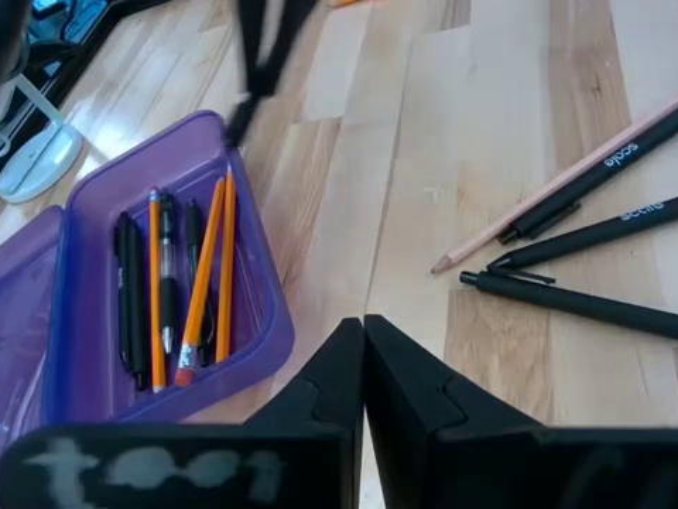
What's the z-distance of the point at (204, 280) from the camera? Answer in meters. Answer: I'd estimate 0.26 m.
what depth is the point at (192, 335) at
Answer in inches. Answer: Maybe 9 in.
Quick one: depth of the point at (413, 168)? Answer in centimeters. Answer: Looks like 29 cm.
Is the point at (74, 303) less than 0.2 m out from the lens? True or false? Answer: False.
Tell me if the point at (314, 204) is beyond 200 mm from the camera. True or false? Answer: True.
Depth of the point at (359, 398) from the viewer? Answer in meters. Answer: It's roughly 0.07 m from the lens.
